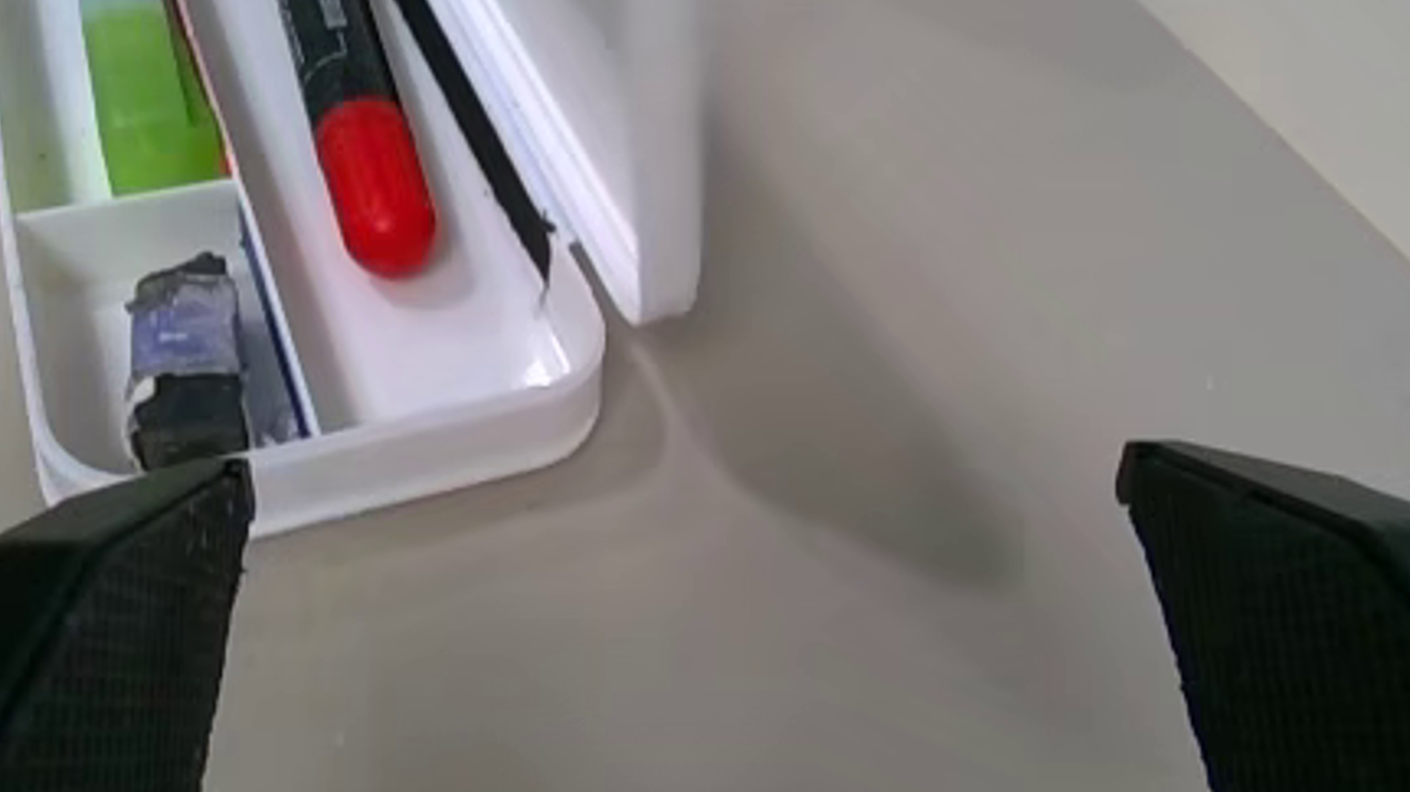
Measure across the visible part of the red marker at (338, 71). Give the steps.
Physical size ≈ 1.7 cm
Edge pixels: (298, 84), (383, 59)
Size in pixels = √((383 - 298)² + (84 - 59)²) = 89 px
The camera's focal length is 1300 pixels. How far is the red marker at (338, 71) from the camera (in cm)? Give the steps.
Depth = focal length × physical size / size in pixels = 1300 × 1.7 / 89 = 24.8 cm
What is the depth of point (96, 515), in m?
0.081
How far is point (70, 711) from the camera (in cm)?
6.7
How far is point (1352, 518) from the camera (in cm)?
7.6
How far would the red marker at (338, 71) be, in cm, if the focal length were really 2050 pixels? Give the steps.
Depth = focal length × physical size / size in pixels = 2050 × 1.7 / 89 = 39.2 cm
